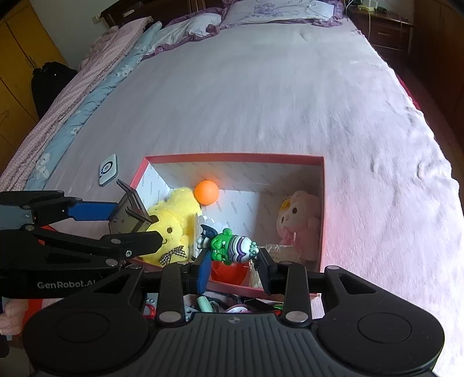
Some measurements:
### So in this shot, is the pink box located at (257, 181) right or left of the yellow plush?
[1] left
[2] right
[2]

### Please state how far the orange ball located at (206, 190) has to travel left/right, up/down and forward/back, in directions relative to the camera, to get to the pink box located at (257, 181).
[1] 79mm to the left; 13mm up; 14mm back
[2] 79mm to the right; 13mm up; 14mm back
[2]

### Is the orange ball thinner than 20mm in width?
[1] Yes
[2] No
[2]

